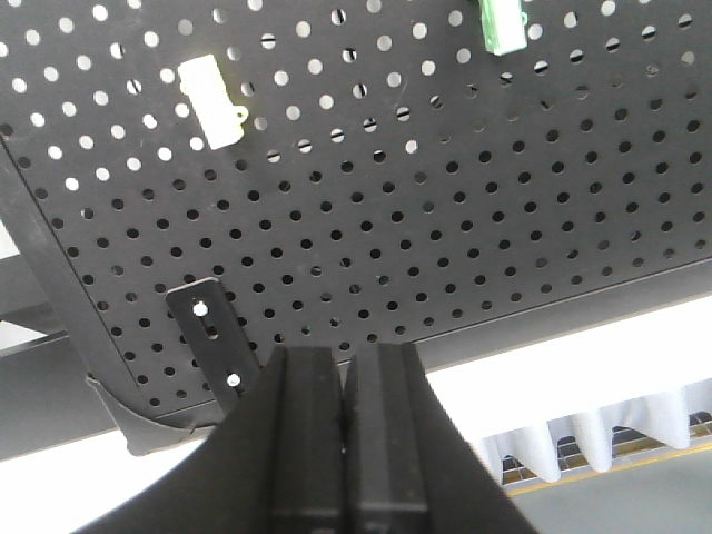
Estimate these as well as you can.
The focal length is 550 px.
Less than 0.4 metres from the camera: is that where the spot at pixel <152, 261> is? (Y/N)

Y

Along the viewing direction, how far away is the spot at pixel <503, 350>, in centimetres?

30.8 centimetres

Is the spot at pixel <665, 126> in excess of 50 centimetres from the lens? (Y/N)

N

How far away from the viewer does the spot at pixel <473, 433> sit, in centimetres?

29.6 centimetres

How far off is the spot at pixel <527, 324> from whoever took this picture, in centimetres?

30.1 centimetres

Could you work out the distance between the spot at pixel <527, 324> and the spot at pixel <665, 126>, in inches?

4.7 inches

